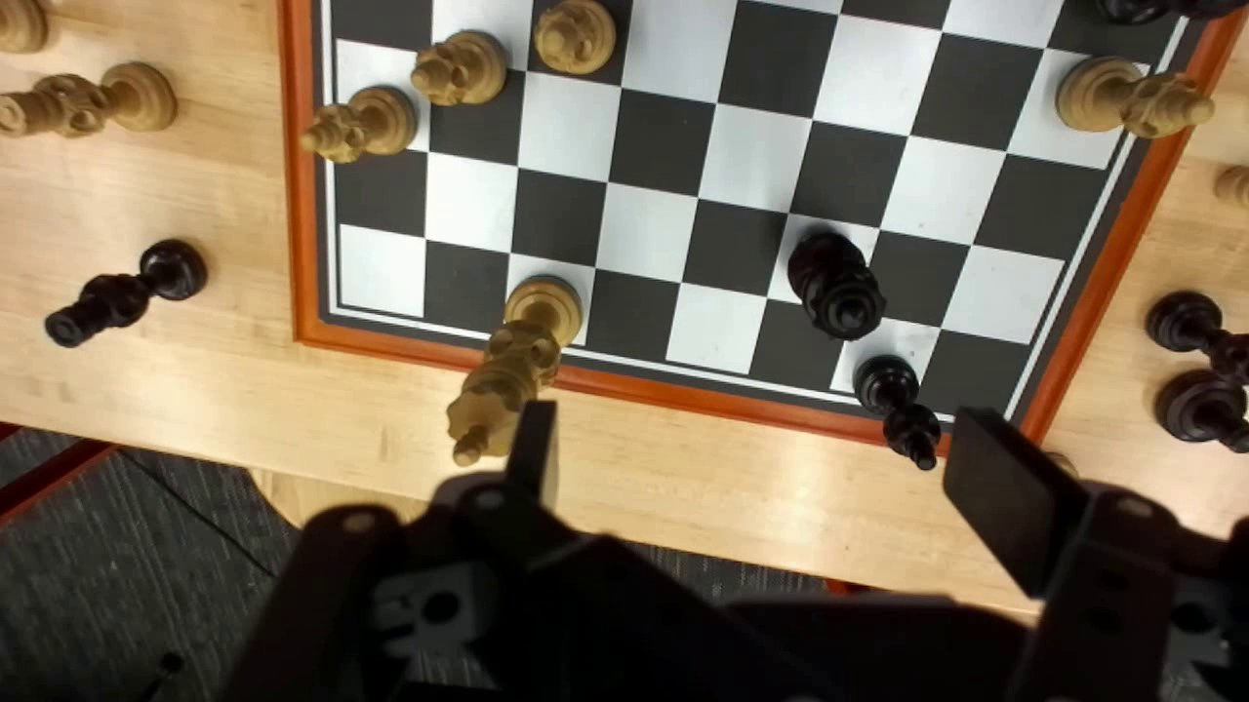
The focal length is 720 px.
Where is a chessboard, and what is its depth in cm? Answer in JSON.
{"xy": [751, 150], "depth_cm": 30.3}
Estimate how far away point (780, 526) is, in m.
0.410
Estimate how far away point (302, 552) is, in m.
0.099
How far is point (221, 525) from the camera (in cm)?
163.0
